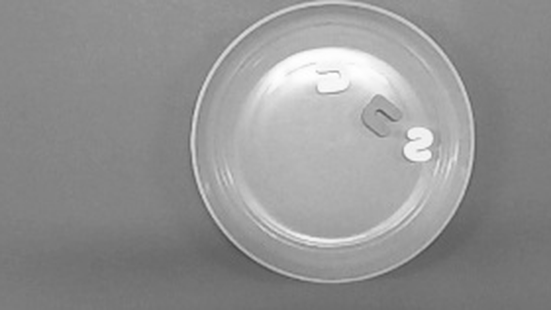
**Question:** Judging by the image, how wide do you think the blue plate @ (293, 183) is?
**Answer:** 0.199 metres.

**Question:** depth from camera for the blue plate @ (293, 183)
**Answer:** 0.549 metres.

